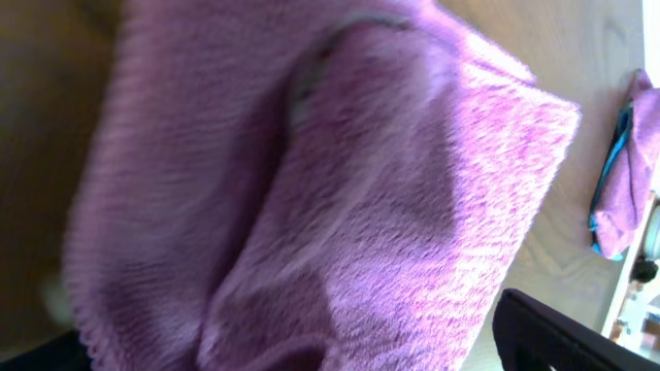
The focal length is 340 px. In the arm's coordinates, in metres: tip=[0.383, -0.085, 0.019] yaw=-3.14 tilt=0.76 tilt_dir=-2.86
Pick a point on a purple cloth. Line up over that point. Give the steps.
Purple cloth: at (301, 225)
Where the gripper would land: (265, 261)
Error right in the image ≈ -0.006 m (as if seen from straight overhead; perspective puts the point's pixel right of the landing spot)
Error up in the image ≈ 0.024 m
Image right, in the arm's axes = (cos(yaw), sin(yaw)) = (cos(-3.14), sin(-3.14)) = (-1.000, -0.002)
Image up, in the arm's axes = (-sin(yaw), cos(yaw)) = (0.002, -1.000)
Move = error right × image right + error up × image up = -0.006 × (-1.000, -0.002) + 0.024 × (0.002, -1.000) = (0.006, -0.024) m
Target = tip + move = (0.383, -0.085) + (0.006, -0.024) = (0.389, -0.109) m
Distance to move = √(0.006² + (-0.024)²) = 0.025 m
Lined up before moving (within 0.02 m)? 0.025 ≥ 0.02, so no
